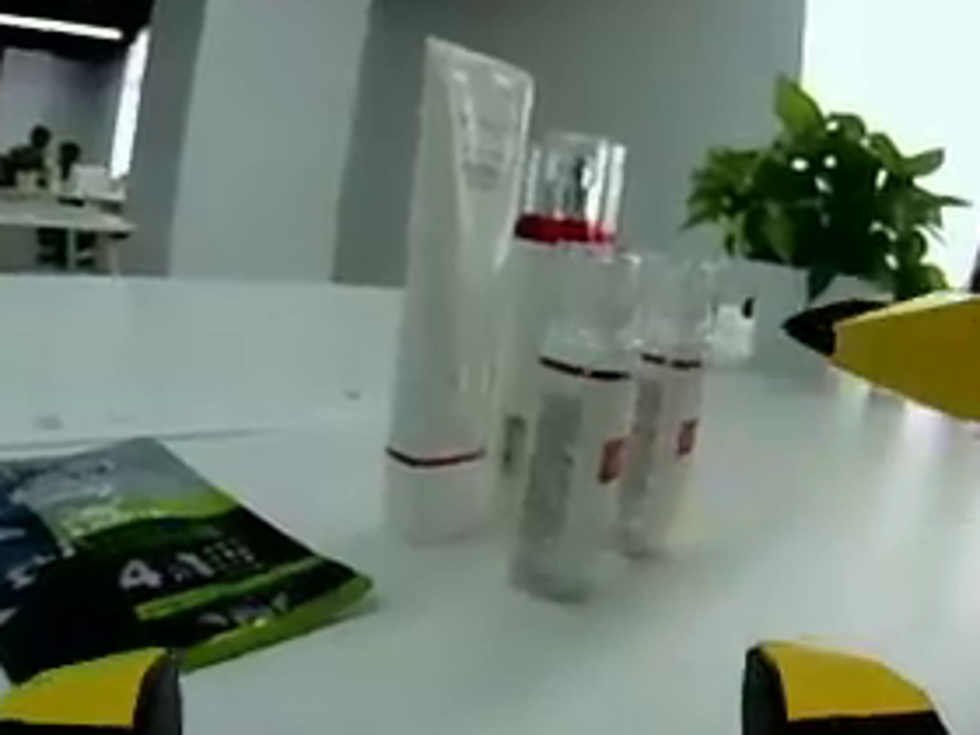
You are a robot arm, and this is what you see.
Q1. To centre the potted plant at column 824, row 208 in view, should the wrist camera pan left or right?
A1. right

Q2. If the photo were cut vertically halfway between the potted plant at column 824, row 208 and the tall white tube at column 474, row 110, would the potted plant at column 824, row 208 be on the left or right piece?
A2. right

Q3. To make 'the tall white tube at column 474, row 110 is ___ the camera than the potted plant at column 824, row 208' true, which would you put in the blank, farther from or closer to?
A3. closer to

